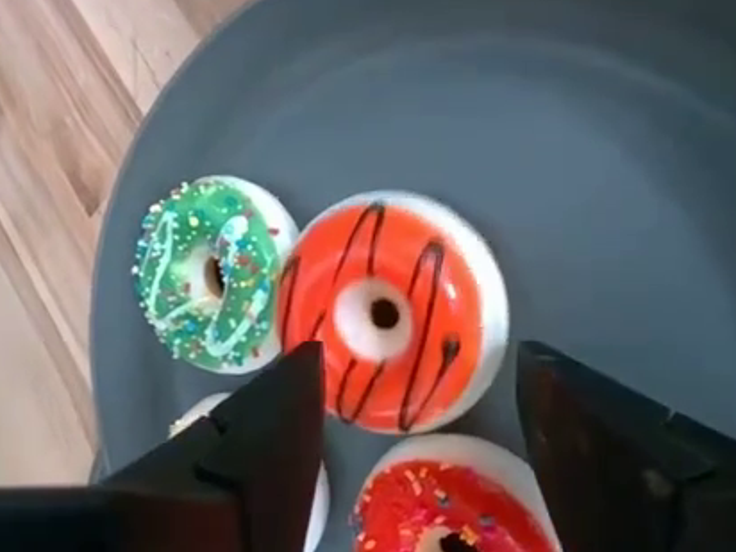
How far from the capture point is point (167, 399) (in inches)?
6.22

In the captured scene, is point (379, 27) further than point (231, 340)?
No

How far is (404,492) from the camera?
11.8 cm

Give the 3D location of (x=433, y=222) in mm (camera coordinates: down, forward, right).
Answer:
(-10, 108, 12)

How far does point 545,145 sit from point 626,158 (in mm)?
15

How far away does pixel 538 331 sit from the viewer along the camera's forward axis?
11.8 cm

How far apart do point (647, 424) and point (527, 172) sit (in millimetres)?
57

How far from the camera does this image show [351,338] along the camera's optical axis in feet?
0.38

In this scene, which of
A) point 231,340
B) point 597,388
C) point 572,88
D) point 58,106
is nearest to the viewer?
point 597,388

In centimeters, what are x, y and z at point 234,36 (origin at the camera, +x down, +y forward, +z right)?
(-5.1, 12.3, -2.9)

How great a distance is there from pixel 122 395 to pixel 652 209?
140mm

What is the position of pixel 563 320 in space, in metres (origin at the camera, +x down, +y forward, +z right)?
(0.009, 0.115, 0.039)

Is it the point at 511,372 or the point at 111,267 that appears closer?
the point at 511,372

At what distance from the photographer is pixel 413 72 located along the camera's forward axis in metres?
0.12

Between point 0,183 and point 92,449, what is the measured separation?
10.5 cm

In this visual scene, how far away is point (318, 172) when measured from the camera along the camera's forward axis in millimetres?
136

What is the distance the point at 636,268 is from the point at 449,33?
0.188 feet

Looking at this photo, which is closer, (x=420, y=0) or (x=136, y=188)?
(x=420, y=0)

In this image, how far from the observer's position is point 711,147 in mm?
96

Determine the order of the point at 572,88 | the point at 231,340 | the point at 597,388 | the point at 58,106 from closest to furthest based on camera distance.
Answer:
the point at 597,388 < the point at 572,88 < the point at 231,340 < the point at 58,106

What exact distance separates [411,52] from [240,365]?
0.08 meters

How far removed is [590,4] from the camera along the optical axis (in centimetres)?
9.5

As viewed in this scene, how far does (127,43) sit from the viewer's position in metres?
0.17
